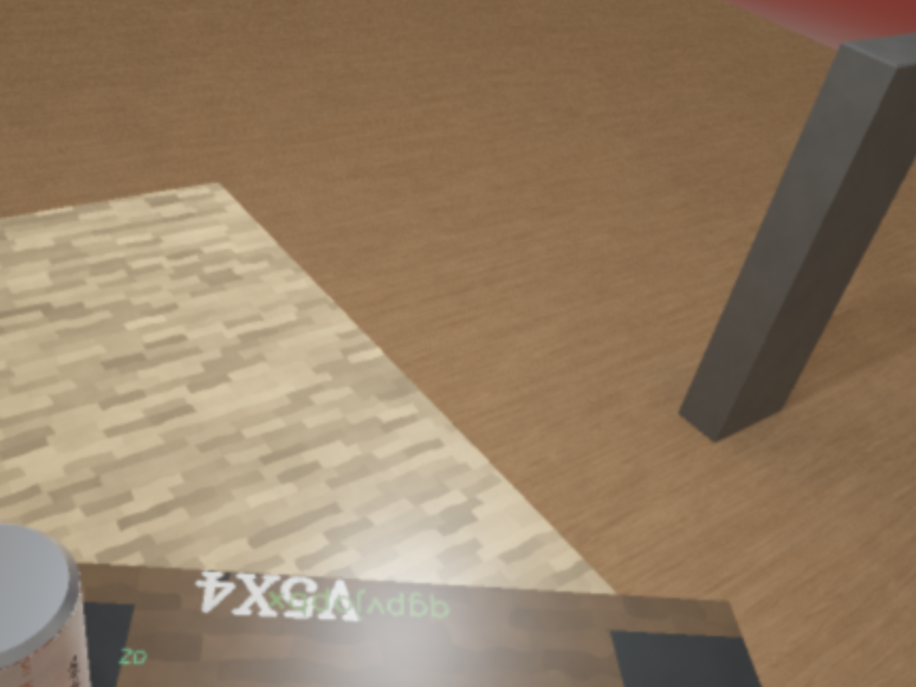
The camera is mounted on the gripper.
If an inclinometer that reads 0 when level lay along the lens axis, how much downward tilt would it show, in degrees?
36
